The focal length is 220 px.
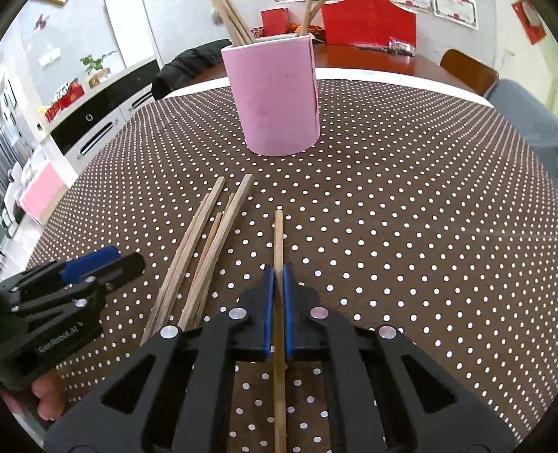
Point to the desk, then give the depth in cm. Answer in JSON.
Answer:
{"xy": [402, 217], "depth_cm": 13.7}

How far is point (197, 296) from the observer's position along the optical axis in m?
0.120

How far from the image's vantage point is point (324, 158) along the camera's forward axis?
0.179 meters

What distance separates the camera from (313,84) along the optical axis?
15.5 centimetres

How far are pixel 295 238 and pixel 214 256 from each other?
5.3 cm

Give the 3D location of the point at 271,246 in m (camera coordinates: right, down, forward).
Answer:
(-0.005, 0.012, 0.141)

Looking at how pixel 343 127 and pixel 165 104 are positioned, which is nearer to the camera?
pixel 343 127

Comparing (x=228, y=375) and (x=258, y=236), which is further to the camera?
(x=258, y=236)

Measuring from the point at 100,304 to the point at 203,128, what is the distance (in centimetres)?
23.2

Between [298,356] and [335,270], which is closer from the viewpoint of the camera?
[298,356]

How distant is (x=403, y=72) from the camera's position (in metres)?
0.306

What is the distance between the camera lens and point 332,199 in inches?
6.17

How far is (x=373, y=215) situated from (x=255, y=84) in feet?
0.418

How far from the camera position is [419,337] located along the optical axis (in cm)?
8.8

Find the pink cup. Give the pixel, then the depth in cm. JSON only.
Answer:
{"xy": [277, 100], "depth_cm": 14.9}

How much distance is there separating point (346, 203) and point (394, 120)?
0.437ft

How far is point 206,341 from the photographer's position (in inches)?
2.48

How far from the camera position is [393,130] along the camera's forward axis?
18.8cm

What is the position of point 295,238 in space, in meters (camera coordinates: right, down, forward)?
(0.010, 0.008, 0.142)
